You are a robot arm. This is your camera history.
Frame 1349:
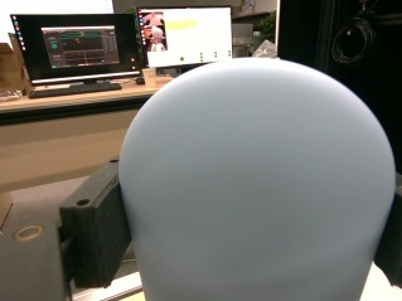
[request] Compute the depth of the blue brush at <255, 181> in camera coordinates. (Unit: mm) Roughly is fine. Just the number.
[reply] 66
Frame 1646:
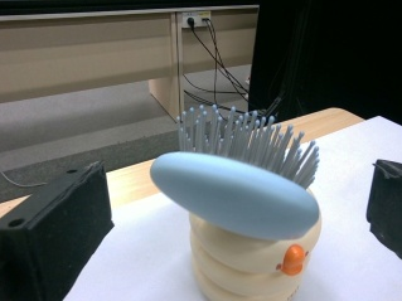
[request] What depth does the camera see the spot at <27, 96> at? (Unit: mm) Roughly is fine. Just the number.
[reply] 1423
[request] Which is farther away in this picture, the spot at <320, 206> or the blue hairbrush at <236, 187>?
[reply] spot at <320, 206>
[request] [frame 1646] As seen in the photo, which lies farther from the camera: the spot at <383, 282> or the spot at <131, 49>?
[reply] spot at <131, 49>
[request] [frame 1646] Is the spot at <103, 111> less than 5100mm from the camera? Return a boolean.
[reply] true
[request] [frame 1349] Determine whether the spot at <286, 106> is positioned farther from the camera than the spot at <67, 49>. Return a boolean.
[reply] false
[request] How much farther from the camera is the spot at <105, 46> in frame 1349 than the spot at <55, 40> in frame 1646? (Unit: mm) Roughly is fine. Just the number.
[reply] 312
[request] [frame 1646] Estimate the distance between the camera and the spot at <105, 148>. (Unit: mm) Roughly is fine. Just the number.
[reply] 1625
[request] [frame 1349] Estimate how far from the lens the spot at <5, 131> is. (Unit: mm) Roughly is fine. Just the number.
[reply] 1322
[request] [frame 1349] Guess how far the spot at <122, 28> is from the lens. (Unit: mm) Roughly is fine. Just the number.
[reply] 1665
